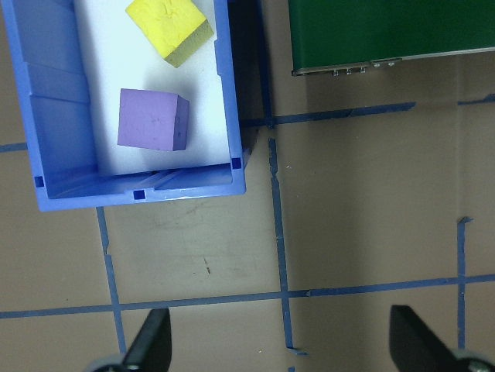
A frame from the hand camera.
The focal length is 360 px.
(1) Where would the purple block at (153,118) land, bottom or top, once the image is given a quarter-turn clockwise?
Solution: top
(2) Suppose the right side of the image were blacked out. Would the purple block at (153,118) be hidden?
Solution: no
